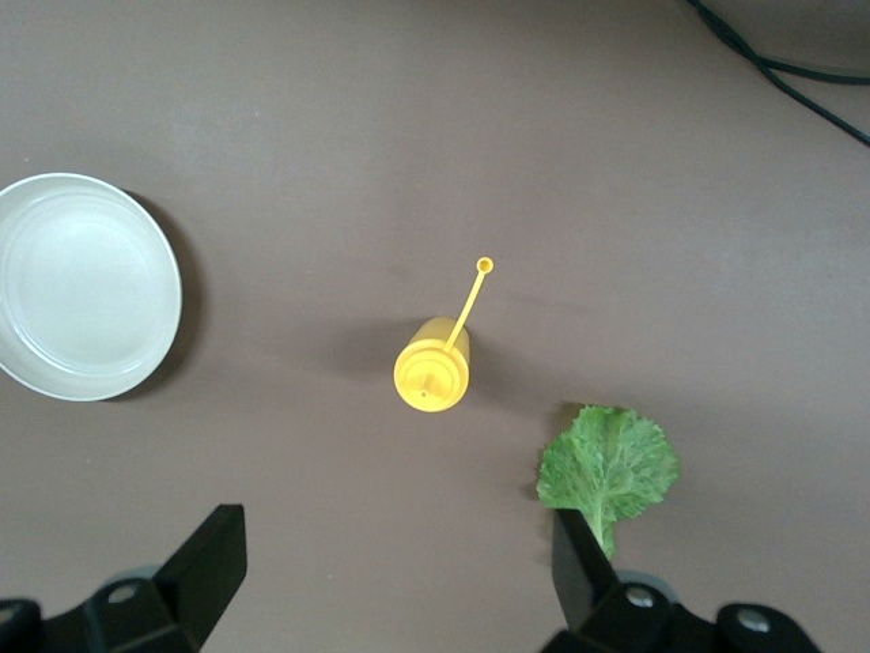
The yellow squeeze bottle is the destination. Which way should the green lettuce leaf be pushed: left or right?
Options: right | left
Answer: left
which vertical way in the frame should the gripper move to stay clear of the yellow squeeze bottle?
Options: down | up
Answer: down
